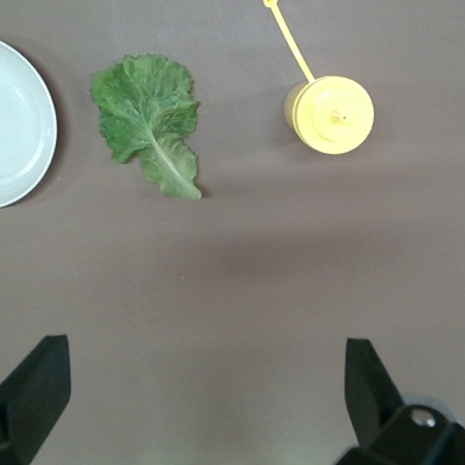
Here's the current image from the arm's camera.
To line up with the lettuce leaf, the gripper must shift left.
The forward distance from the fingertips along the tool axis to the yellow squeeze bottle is 8.2 inches.
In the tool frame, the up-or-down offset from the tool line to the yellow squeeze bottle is 3.5 inches up.
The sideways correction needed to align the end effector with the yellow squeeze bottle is 3.1 inches to the right.
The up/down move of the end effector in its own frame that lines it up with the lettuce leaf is 4.4 inches up.
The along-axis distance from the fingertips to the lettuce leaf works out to 14.7 inches.
